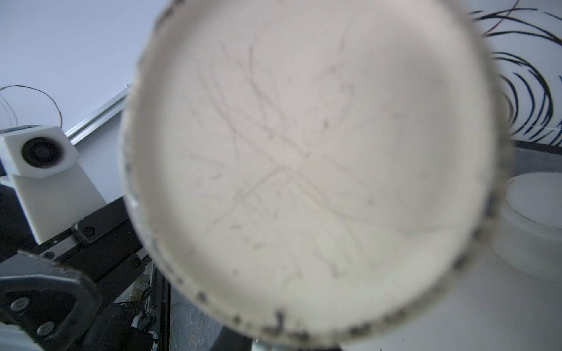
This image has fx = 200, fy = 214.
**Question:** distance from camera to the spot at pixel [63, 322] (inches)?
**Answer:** 4.7 in

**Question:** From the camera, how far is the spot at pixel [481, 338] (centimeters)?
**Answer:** 21.3 cm

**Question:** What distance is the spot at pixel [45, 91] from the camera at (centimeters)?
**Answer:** 43.9 cm

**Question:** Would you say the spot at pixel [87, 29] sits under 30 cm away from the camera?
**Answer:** no

